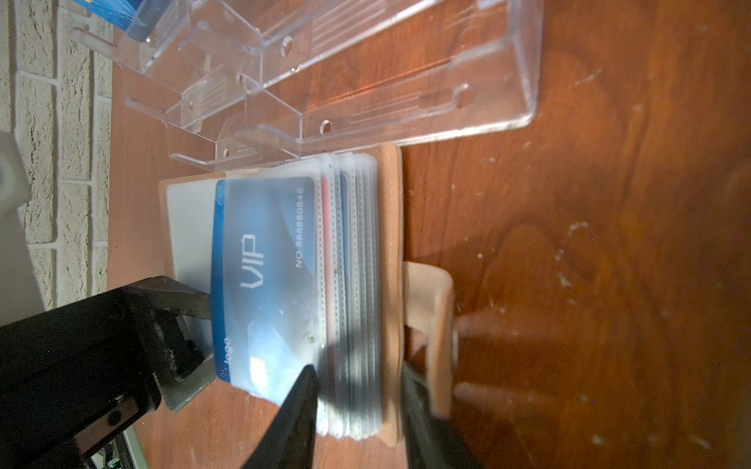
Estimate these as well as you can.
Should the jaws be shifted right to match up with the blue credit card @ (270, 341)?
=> No
